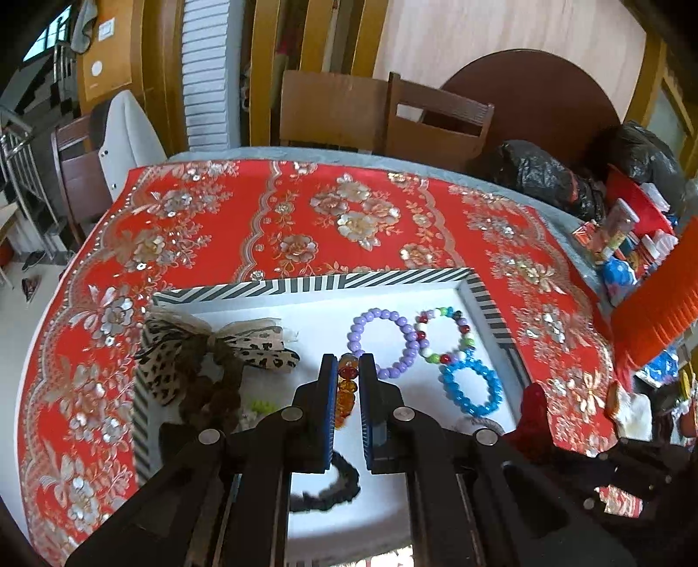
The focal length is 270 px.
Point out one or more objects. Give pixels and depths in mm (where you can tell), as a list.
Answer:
- red floral cloth (349, 218): 355 mm
- purple bracelet (384, 345)
- amber bead bracelet (345, 393)
- leopard bow (210, 349): 188 mm
- white tray (314, 284): 240 mm
- orange container (655, 314)

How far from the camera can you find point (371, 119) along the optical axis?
75.3 cm

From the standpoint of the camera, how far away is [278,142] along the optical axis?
0.891 metres

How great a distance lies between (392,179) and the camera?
43.9 cm

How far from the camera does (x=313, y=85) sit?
2.233ft

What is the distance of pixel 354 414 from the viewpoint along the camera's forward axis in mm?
200

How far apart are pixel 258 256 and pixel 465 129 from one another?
908 millimetres

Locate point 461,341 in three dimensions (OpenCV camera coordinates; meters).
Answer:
(0.116, 0.050, 0.258)

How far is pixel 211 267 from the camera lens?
0.270 meters

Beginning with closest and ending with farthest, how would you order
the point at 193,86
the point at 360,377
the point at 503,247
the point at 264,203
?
the point at 360,377 → the point at 264,203 → the point at 503,247 → the point at 193,86

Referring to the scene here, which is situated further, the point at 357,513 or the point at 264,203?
the point at 264,203

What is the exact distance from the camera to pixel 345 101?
71.6cm

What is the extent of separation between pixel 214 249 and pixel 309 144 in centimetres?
74.2

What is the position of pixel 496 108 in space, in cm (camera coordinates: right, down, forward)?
(58.0, -72.7, 75.4)

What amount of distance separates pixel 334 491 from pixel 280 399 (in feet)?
0.279

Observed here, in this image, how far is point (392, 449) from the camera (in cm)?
6.9

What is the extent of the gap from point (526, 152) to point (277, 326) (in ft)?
2.861
